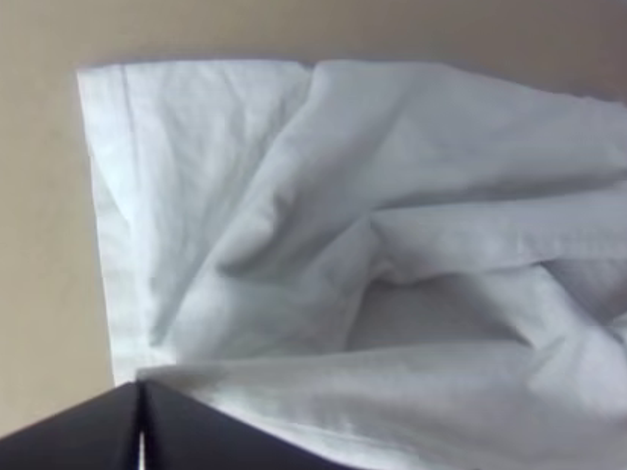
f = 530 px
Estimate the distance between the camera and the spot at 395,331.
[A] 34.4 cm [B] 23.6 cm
[B]

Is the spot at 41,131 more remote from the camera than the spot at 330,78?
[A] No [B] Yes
[A]

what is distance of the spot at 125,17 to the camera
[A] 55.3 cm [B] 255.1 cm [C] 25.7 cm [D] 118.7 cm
[C]

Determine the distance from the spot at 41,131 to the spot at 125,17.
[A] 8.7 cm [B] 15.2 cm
[A]

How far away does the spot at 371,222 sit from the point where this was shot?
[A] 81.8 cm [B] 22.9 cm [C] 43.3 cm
[B]

